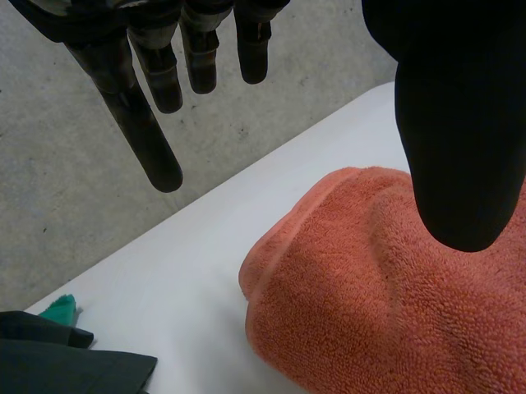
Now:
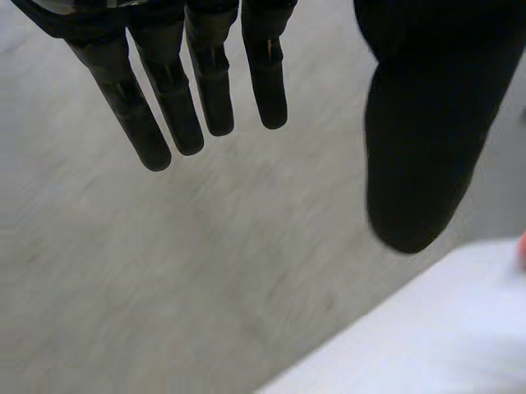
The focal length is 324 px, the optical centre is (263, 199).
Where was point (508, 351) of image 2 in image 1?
[382, 153]
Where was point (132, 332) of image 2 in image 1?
[26, 162]
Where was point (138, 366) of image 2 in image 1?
[40, 195]
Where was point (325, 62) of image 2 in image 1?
out of view
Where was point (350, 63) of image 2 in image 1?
out of view
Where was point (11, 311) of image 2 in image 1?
out of view
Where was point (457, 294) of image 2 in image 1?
[358, 121]
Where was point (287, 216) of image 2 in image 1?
hidden
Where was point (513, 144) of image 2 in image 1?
out of view
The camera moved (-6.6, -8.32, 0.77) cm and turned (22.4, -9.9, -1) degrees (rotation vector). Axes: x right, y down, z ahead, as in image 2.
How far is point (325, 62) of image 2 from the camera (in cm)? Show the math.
Same point in image 1: out of view, so can't triangulate
Depth ≈ 85.2 cm
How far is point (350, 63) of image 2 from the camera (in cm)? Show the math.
Same point in image 1: out of view, so can't triangulate
Depth ≈ 88.4 cm
